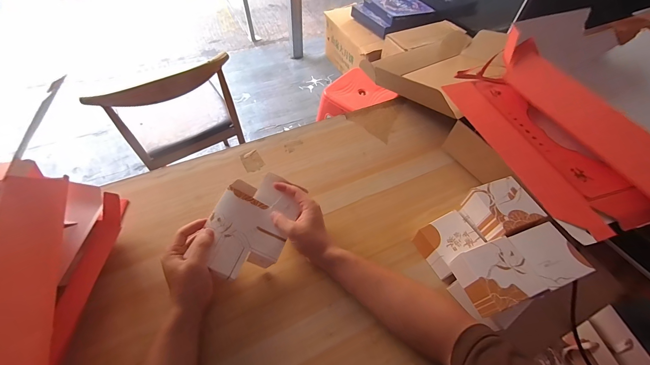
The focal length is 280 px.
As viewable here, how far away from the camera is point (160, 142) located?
1059 millimetres

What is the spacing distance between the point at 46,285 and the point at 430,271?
56.9 centimetres

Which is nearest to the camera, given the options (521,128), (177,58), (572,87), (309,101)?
(572,87)

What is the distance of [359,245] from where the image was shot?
0.538m

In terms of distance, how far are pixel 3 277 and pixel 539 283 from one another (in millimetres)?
686

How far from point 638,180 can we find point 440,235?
1.064 feet

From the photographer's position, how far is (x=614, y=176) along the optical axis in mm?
473

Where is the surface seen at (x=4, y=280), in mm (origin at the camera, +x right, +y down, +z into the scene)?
(-381, 117, 330)

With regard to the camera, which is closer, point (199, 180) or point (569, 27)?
point (199, 180)

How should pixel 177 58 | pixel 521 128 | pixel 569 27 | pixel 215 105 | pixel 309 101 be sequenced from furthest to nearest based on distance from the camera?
1. pixel 177 58
2. pixel 309 101
3. pixel 215 105
4. pixel 569 27
5. pixel 521 128

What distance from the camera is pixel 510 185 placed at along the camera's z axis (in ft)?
1.574

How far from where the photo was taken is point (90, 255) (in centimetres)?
44.9

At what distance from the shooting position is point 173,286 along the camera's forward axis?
16.19 inches

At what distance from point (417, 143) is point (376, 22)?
1.420m

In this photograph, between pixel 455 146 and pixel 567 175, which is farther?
pixel 455 146

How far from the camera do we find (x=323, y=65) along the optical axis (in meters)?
2.170

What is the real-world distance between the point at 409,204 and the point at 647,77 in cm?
71.9

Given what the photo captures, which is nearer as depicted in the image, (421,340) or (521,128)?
(421,340)

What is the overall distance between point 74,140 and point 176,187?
155.3 centimetres

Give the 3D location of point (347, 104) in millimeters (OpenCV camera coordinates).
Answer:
(95, -338, 1196)

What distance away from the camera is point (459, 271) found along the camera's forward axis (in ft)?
1.400

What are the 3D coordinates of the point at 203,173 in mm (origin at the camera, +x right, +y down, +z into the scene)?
(-264, -20, 601)

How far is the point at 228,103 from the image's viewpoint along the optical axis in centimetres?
106.0
